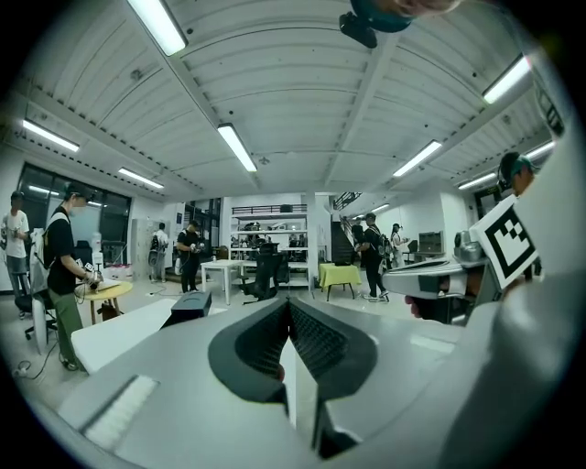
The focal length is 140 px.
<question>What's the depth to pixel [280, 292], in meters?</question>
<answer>2.948 m</answer>
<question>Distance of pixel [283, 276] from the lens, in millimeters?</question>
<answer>2487 mm</answer>
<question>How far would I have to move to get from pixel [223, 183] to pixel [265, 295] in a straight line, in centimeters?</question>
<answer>331.9 cm</answer>
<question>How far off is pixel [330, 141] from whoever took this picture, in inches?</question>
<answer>84.6 in</answer>
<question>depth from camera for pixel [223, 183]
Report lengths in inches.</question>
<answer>144.7 in</answer>
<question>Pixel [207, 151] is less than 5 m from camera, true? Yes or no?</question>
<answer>Yes</answer>
